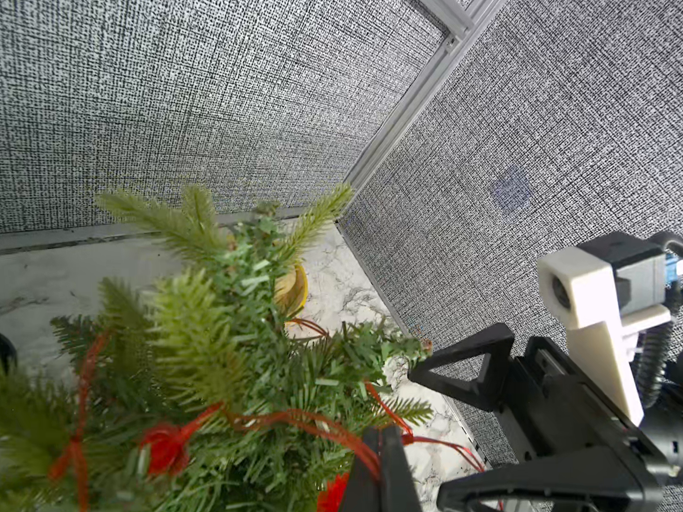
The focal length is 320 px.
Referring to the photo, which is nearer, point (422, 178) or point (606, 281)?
point (606, 281)

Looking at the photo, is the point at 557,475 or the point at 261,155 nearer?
the point at 557,475

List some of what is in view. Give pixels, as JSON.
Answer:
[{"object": "string lights", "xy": [164, 447]}]

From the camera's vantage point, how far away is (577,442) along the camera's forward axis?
139mm

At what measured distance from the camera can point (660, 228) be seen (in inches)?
17.78

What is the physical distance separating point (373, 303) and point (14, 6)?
61.6cm

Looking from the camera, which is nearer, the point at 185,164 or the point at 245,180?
the point at 185,164

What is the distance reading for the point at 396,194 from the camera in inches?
29.36

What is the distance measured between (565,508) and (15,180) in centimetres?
57.7

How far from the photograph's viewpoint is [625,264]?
12.6cm

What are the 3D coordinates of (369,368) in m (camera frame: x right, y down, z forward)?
(0.017, 0.062, 0.184)

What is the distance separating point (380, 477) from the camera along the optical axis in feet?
0.225

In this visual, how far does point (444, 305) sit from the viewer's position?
0.715 metres

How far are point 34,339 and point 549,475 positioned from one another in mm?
490

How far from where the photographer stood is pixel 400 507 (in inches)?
2.34

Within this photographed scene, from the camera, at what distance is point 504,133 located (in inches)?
22.66

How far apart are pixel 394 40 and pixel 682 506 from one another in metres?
0.903

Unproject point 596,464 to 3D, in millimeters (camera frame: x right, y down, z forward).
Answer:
(104, 79, 116)
